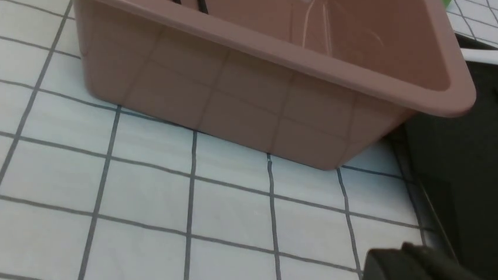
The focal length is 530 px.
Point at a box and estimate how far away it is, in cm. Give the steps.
Position in the image: (228, 90)
Edges: (80, 53), (461, 53)
Apparent size = 461 − 80 = 381 px
Actual size ≈ 21.0 cm
Depth = focal length × actual size ÷ apparent size = 530 × 21.0 ÷ 381 = 29.2 cm
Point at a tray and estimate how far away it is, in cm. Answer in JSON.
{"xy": [491, 184], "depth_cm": 36.3}
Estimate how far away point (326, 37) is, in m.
0.448
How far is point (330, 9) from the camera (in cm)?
47.4
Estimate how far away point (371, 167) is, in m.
0.350
